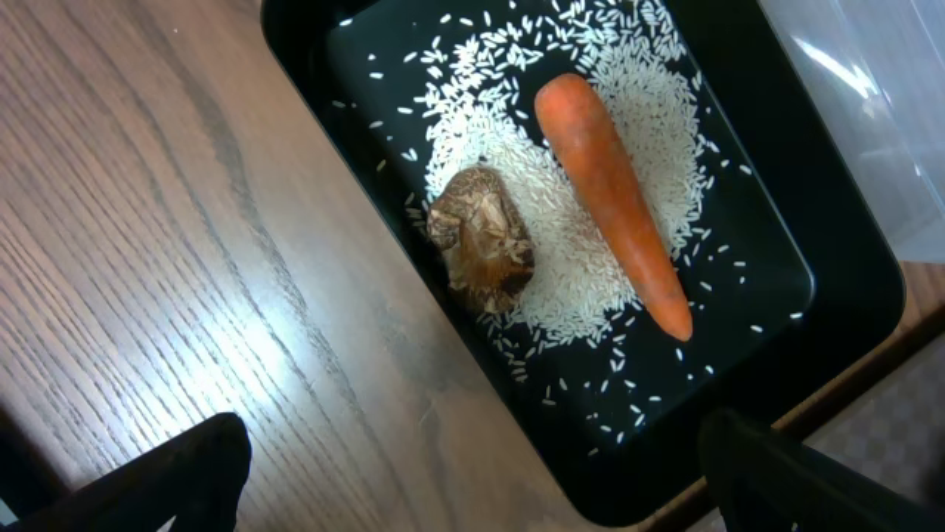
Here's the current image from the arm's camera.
the smooth tapered orange carrot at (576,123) depth: 8 inches
the shallow black tray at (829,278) depth: 10 inches
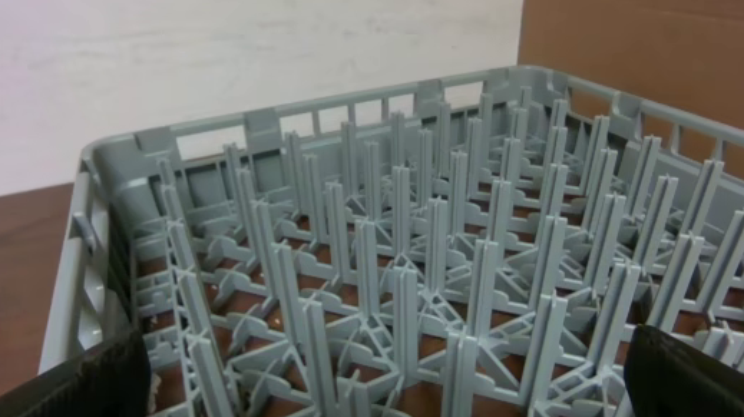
the grey rack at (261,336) depth: 12 inches
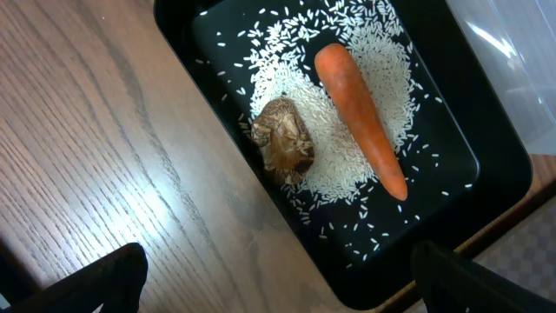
the smooth tapered orange carrot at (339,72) depth: 8 inches
